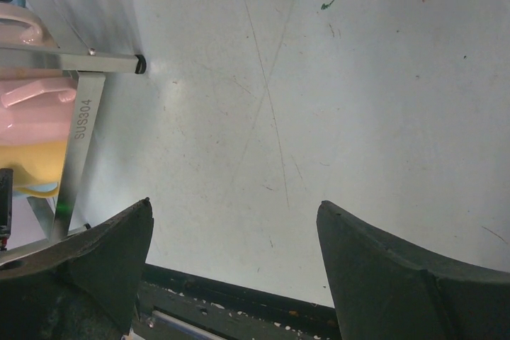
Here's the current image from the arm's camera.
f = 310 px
If the yellow cup at (35, 161) were nudged toward the picture's centre line, which way would it travel, left or right?
Answer:
right
If this image were rotated 180 degrees, which side of the gripper would the yellow cup at (35, 161) be on, left or right?
Answer:
right
